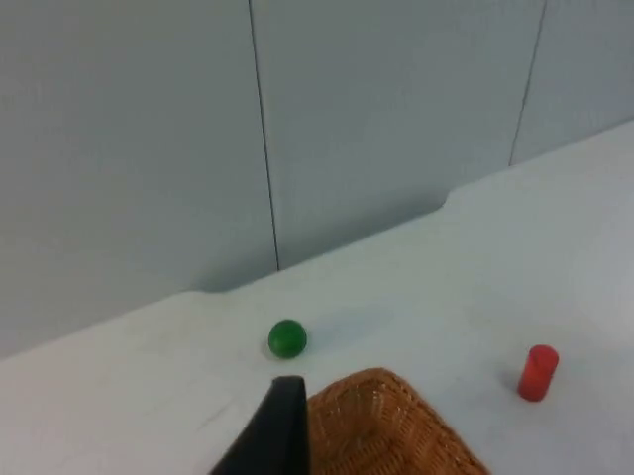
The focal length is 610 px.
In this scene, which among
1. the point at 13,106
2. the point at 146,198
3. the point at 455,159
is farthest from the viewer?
the point at 455,159

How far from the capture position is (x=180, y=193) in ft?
2.334

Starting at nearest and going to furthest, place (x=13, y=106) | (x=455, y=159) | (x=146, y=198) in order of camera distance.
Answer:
(x=13, y=106), (x=146, y=198), (x=455, y=159)

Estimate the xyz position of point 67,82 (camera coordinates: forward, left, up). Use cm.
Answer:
(57.5, 23.7, 15.6)

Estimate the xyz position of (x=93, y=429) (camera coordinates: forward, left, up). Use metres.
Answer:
(0.647, 0.240, -0.192)

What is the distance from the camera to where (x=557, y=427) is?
62.9 cm

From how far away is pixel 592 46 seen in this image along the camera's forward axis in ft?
2.993

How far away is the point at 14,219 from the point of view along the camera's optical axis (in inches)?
24.94

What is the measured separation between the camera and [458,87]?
2.712 ft

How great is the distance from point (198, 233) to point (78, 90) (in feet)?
0.763

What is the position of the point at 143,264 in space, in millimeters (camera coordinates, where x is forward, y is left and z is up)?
(747, 218, -20)

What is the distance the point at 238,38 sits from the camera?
0.630 m

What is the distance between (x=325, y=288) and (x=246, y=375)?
0.164 metres

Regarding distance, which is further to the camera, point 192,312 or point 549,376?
point 192,312

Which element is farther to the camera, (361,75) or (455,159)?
(455,159)

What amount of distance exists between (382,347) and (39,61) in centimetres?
46.3

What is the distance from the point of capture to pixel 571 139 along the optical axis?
1.027 metres

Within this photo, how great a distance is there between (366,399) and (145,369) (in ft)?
0.864

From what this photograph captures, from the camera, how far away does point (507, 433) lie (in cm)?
62.5

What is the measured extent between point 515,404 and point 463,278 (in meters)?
0.194

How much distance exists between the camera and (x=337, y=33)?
0.683 m

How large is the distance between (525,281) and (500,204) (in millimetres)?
166

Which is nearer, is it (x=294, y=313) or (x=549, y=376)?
(x=549, y=376)
